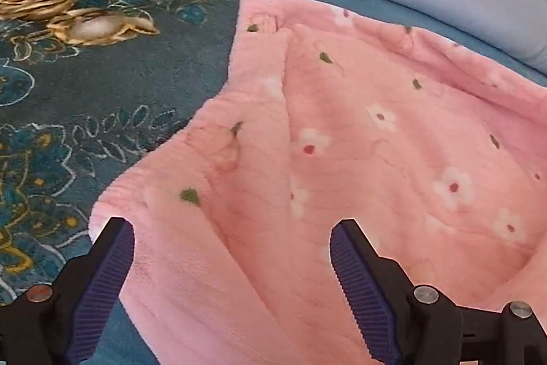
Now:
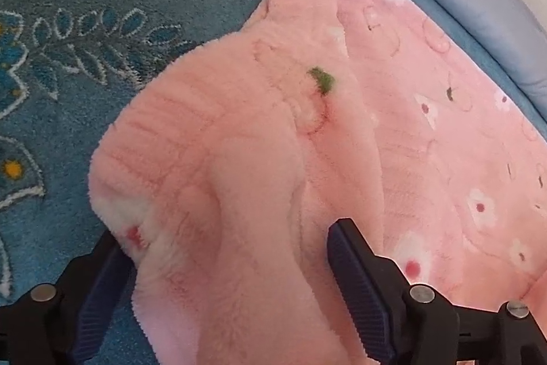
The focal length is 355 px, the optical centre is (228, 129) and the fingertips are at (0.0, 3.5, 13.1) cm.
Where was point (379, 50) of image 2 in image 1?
[329, 78]
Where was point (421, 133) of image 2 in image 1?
[378, 141]
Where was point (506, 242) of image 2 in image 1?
[489, 216]
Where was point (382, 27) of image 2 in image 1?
[333, 57]
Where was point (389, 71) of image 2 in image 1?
[341, 94]
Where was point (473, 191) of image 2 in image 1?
[444, 175]
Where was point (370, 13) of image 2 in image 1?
[320, 48]
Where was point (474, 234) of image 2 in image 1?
[448, 214]
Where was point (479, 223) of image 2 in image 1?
[454, 202]
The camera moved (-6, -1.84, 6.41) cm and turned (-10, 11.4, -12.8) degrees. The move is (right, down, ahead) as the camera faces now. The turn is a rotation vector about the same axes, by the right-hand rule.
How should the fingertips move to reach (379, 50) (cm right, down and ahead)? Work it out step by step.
Match in image 1: (329, 78)
Lens distortion: too large to triangulate
Depth ≈ 24.6 cm
Right of the camera ≈ 11.4 cm
Down from the camera ≈ -6.0 cm
Offset = (right, down, depth) − fingertips = (11.4, -6.0, 24.6) − (0.0, 3.5, 13.1) = (11.4, -9.5, 11.5) cm
Would the fingertips close on that exact spot? no
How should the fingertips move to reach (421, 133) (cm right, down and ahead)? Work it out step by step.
Match in image 1: (378, 141)
Lens distortion: too large to triangulate
Depth ≈ 20.6 cm
Right of the camera ≈ 12.5 cm
Down from the camera ≈ 0.3 cm
Offset = (right, down, depth) − fingertips = (12.5, 0.3, 20.6) − (0.0, 3.5, 13.1) = (12.5, -3.2, 7.5) cm
Would the fingertips close on that exact spot? no
